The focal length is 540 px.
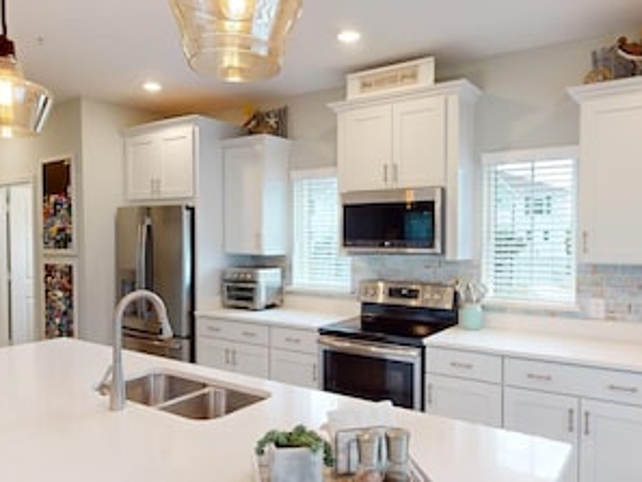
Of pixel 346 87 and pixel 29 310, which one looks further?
pixel 29 310

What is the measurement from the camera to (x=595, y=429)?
2.58m

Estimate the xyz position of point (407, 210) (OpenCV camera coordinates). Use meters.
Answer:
(0.55, -0.19, 3.45)

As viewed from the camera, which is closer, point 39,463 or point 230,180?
point 39,463

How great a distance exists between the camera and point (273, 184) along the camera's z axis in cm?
430

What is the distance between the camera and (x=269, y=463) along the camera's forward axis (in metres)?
1.20

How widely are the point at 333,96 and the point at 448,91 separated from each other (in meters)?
1.18

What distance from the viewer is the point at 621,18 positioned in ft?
9.41

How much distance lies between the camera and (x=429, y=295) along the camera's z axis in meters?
3.58

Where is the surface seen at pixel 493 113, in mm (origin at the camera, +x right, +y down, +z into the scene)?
(1105, -816, 3476)

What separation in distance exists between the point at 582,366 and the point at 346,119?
2.09 metres

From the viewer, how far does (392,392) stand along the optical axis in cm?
319

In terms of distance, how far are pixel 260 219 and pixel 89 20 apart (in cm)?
183

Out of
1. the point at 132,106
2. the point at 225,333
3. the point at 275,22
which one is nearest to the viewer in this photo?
the point at 275,22

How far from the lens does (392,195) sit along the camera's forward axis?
3.51 meters

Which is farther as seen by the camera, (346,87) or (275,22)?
(346,87)

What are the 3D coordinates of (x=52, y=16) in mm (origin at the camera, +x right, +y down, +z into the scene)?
(-1426, -1191, 2877)

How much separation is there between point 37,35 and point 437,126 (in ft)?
7.93

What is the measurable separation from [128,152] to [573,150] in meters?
3.49

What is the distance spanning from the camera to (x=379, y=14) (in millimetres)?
2850

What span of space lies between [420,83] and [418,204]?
0.77 metres

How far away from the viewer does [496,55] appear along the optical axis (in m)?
3.45

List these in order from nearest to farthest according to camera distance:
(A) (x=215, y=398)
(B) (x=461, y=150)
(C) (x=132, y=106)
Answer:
1. (A) (x=215, y=398)
2. (B) (x=461, y=150)
3. (C) (x=132, y=106)
